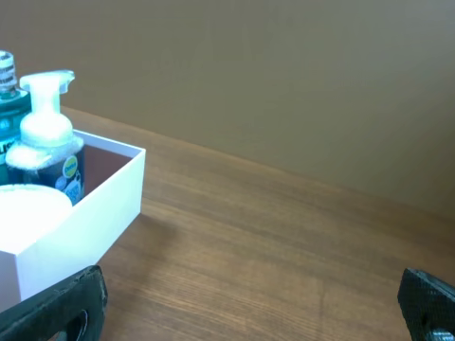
In this wrist-cam shot, is the box at (x=3, y=276) on the left or the right side of the fingers? left
How far forward, along the gripper's axis, is the box at (x=3, y=276) from the tips of the jaws? 83 mm
How far apart are the fingertips and the bottle at (x=45, y=156)? 278 mm
